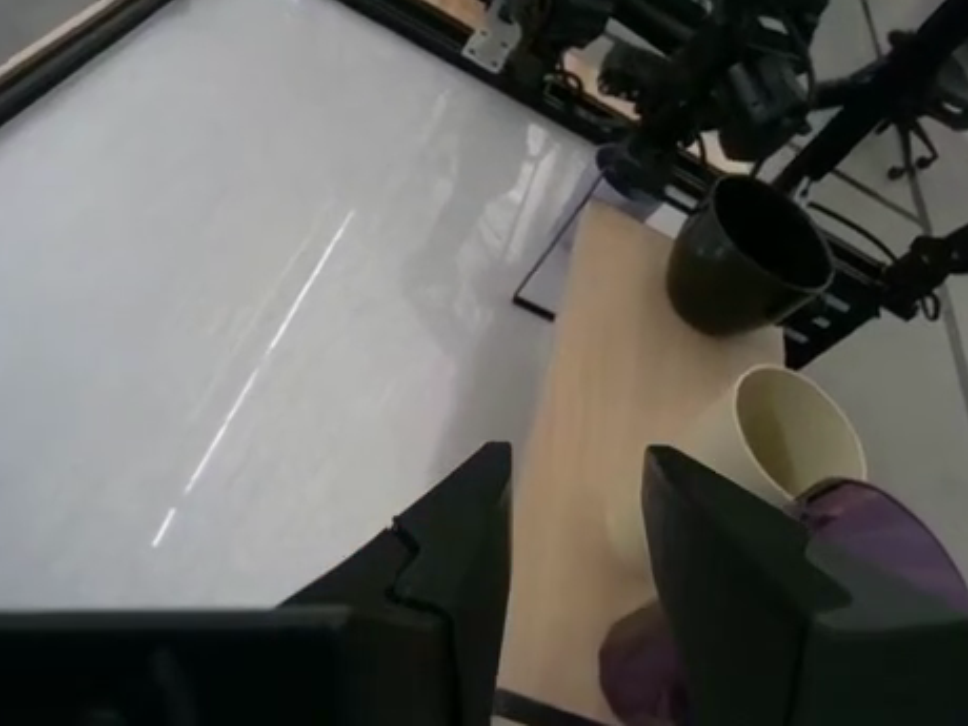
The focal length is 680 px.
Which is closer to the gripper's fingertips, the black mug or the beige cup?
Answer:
the beige cup
